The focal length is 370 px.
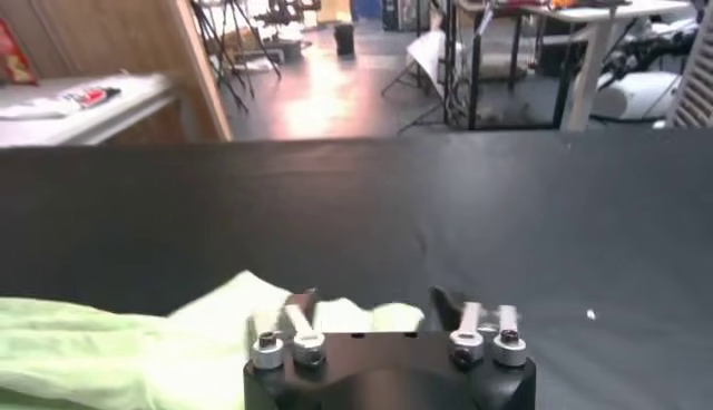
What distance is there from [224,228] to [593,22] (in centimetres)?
133.8

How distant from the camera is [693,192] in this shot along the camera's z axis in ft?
1.180

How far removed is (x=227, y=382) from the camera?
0.757ft

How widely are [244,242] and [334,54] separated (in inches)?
198.52

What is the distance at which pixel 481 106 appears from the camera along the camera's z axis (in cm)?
274.8

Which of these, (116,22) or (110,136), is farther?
(116,22)

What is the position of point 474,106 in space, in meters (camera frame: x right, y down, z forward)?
(0.658, -0.597, 2.095)

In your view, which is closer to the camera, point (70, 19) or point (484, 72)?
point (70, 19)

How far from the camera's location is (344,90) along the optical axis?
11.689ft

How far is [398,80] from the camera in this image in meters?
3.579

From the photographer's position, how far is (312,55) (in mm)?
5009

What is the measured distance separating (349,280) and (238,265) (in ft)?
0.355

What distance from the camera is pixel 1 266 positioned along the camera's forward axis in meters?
0.379

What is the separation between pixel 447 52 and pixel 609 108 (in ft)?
3.593

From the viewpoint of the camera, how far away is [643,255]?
29.9 centimetres

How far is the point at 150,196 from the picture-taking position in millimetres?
469

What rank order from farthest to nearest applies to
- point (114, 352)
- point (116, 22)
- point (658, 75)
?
point (658, 75) > point (116, 22) > point (114, 352)

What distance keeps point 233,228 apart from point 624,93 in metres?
2.561

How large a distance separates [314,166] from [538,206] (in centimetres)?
27.3

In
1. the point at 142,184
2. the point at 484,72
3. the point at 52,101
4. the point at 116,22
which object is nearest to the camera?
the point at 142,184

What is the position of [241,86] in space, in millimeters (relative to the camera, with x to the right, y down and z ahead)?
(-1288, -1359, 3996)

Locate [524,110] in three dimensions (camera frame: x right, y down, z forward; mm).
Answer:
(1184, -716, 2617)

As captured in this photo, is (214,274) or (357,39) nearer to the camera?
(214,274)
